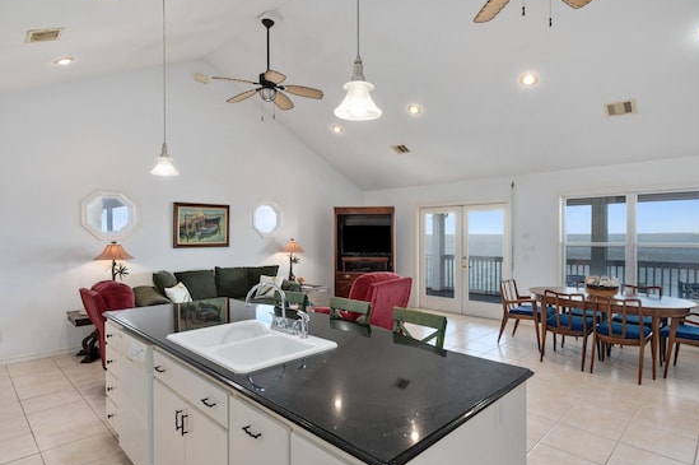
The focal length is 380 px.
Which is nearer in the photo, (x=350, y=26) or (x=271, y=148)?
(x=350, y=26)

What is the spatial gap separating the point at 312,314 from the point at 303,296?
177mm

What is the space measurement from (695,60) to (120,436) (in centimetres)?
565

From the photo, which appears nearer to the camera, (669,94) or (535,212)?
(669,94)

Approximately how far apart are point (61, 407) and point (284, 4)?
4.48 meters

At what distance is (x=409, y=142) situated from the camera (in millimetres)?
6196

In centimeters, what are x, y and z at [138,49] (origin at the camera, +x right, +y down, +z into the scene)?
(-232, -202, 440)

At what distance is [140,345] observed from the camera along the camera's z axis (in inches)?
85.7

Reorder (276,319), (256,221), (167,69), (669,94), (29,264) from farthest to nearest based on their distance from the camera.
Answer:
1. (256,221)
2. (167,69)
3. (29,264)
4. (669,94)
5. (276,319)

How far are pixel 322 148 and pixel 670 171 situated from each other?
17.7 ft

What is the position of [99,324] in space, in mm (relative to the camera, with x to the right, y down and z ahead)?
(-2330, 863, 3686)

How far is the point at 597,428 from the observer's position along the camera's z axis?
278 cm

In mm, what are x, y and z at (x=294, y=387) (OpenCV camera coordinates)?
(-196, 565, 1388)

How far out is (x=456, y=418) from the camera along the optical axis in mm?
1155

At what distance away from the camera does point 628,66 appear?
148 inches

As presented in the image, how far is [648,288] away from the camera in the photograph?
179 inches

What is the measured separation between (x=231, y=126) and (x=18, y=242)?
127 inches

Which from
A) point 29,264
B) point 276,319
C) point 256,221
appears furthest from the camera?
point 256,221

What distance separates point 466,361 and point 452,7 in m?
3.46

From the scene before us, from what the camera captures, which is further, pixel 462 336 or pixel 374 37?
pixel 462 336

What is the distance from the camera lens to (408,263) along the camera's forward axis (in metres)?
7.75

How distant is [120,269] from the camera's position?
16.9 feet

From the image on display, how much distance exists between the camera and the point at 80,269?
503 centimetres
